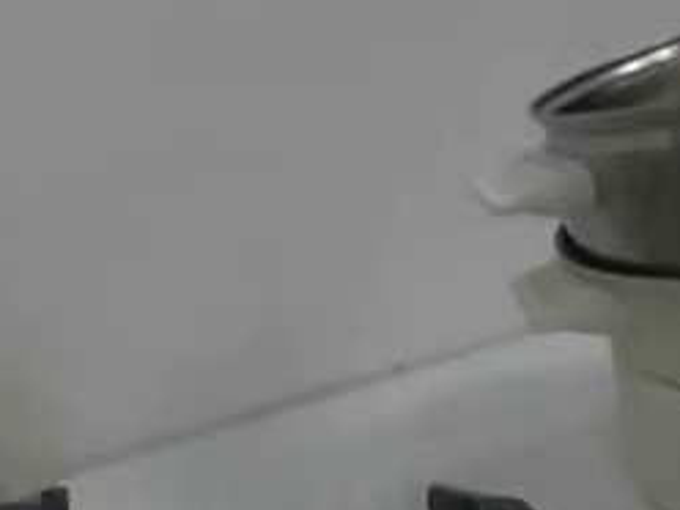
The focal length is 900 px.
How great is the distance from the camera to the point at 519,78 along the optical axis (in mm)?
763

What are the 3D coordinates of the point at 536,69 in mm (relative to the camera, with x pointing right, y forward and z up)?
(154, 763, 148)

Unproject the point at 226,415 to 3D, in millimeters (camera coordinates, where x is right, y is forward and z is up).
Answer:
(-103, 795, -143)

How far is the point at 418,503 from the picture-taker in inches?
22.57

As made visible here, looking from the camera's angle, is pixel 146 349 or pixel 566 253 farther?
pixel 146 349

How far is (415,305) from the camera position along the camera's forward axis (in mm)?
794

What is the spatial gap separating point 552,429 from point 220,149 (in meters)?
0.34

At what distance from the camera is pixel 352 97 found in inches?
29.69

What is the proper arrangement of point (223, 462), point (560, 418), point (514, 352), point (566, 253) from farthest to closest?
point (514, 352) → point (223, 462) → point (560, 418) → point (566, 253)

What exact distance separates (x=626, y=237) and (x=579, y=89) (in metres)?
0.14

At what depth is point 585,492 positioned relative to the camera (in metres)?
0.53

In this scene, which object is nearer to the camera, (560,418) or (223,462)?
(560,418)

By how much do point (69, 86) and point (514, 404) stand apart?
0.43 meters

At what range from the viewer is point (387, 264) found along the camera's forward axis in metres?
0.78

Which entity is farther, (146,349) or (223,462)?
(146,349)

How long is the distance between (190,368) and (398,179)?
9.55 inches

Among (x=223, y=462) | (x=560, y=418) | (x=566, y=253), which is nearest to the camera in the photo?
(x=566, y=253)

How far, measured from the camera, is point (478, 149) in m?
0.77

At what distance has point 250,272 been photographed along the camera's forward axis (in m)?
0.77

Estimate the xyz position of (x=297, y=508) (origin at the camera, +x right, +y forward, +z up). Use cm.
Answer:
(-3.0, 60.5, -17.1)

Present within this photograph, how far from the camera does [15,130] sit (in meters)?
0.73

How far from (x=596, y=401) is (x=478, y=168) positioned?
22.3 centimetres

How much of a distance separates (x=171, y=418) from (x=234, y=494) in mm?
159
